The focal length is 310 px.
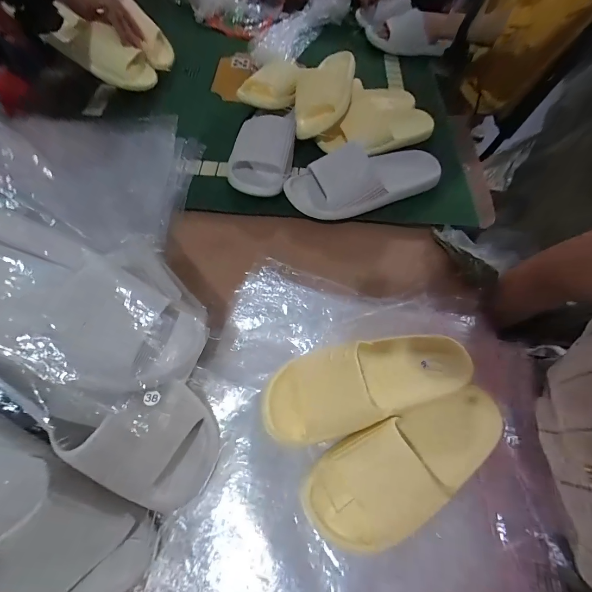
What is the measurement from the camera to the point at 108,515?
29.6 cm

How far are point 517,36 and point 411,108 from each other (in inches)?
12.72

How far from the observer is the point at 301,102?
70.6 cm

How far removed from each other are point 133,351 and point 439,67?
1.098 metres

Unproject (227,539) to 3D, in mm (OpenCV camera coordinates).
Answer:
(-72, 256, 323)

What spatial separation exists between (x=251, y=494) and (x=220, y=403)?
10.7cm

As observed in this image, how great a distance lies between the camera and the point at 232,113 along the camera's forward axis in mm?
719

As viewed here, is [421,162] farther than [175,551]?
Yes

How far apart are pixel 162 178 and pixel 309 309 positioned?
369 millimetres

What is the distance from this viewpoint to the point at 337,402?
1.235 ft

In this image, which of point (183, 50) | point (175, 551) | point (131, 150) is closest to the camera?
point (175, 551)

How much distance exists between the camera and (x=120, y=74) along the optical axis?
2.078 ft

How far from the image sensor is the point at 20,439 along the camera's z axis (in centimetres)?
28.4

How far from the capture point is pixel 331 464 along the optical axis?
342 millimetres

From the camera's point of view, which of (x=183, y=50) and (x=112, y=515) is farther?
(x=183, y=50)

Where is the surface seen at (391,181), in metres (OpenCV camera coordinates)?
(0.171, -0.205, 0.548)

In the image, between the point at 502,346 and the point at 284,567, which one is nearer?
the point at 284,567

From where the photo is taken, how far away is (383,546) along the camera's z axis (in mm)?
319

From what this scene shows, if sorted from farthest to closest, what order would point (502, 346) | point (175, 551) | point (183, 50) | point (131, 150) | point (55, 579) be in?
point (183, 50) → point (131, 150) → point (502, 346) → point (175, 551) → point (55, 579)

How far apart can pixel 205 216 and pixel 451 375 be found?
456 millimetres

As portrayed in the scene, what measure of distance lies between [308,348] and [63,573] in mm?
328

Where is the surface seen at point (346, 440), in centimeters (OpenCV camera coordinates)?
(5.8, 16.4, 34.9)

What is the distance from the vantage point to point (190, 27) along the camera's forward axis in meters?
1.021
